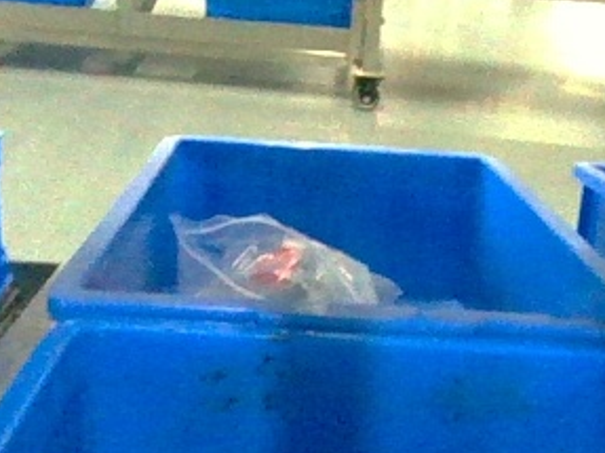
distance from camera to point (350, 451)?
Roughly 45.3 cm.
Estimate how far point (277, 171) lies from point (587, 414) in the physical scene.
50.9 cm or so.
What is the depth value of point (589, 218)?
That's 88.3 cm.
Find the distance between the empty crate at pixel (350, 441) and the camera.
Somewhere near 45.1 cm.
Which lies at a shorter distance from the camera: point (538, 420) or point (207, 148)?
Closer: point (538, 420)
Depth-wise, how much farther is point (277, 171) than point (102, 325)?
That's about 46.2 cm.
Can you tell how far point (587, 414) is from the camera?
Depth: 44.8 cm.
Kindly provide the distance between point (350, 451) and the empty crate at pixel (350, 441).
The distance is about 0.6 cm.
